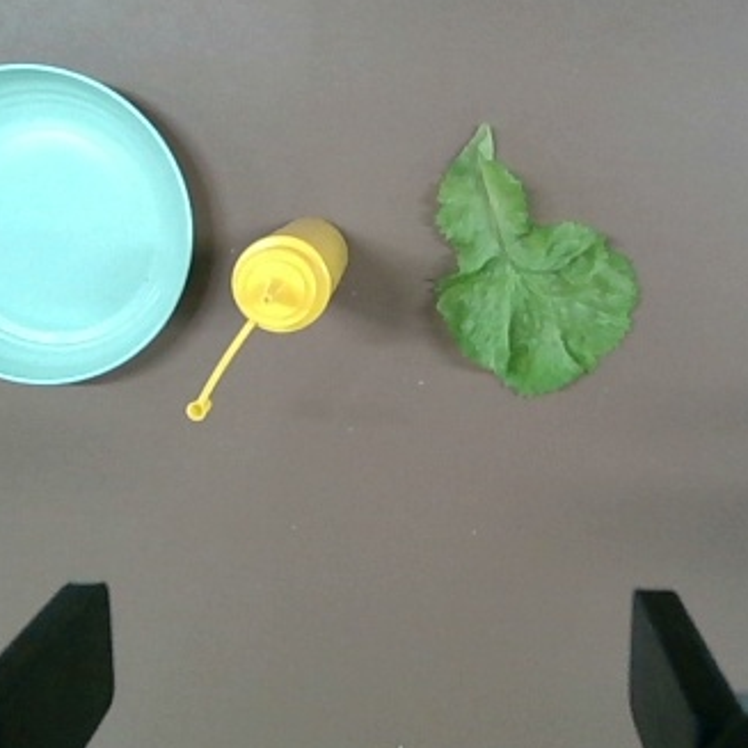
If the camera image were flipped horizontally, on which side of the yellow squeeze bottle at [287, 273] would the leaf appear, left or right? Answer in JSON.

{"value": "left"}

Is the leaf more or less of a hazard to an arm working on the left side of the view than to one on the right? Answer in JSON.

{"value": "less"}

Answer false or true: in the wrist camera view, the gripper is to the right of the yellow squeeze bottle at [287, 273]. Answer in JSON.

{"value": "true"}

